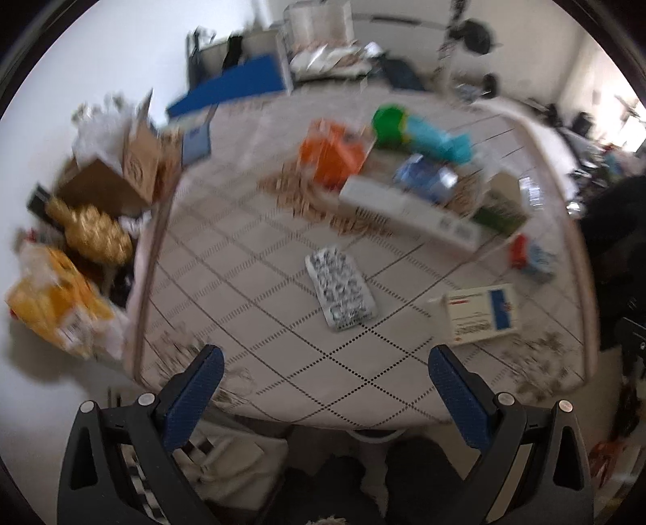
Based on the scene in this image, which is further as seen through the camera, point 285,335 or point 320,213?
point 320,213

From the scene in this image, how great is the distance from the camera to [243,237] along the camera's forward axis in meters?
0.403

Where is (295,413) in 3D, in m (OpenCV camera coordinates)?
(-0.040, 0.196, 0.301)

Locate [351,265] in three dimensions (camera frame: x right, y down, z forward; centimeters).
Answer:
(4.1, -1.0, 36.8)

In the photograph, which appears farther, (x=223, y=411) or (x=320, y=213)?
(x=320, y=213)

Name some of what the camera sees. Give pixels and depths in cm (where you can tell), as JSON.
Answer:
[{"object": "blister pack", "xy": [340, 288], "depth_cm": 35.6}, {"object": "cardboard box", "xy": [117, 177]}, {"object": "yellow bag", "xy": [49, 298]}, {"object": "long white box", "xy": [407, 211], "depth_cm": 36.8}, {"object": "gold bottle", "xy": [95, 234]}, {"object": "orange wrapper", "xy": [331, 155]}]

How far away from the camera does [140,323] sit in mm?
357

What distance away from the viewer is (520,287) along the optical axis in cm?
32.8

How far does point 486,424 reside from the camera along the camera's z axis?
56 millimetres

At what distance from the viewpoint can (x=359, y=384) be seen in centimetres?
30.8

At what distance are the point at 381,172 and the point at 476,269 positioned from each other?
24.5 cm

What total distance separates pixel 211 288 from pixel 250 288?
0.072m

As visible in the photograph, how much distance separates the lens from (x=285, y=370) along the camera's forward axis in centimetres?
32.2

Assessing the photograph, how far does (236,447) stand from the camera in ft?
1.554

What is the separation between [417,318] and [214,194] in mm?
436

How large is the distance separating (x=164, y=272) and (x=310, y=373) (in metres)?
0.323

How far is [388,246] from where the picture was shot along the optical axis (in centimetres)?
37.4

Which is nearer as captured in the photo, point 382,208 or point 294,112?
point 382,208
